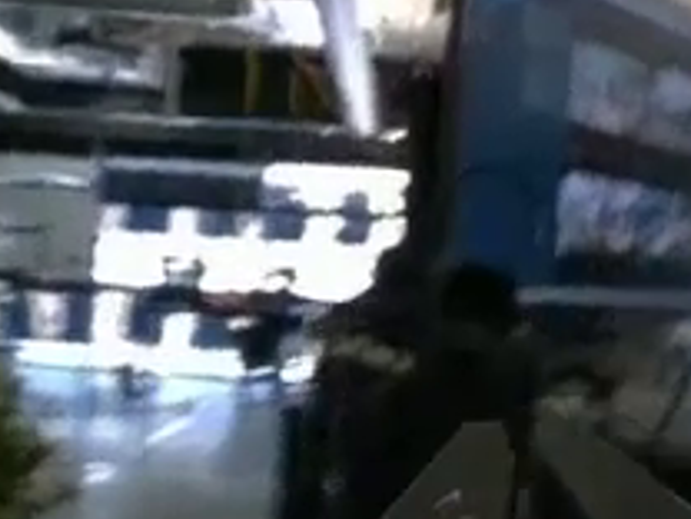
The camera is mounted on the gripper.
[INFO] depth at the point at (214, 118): 5.66 m
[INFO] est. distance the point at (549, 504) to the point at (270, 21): 5.66 m
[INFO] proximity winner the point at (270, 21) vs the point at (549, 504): The point at (549, 504)
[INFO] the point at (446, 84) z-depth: 1.12 m
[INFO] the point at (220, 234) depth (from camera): 5.57 m
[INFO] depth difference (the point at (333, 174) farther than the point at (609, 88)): 4.20 m
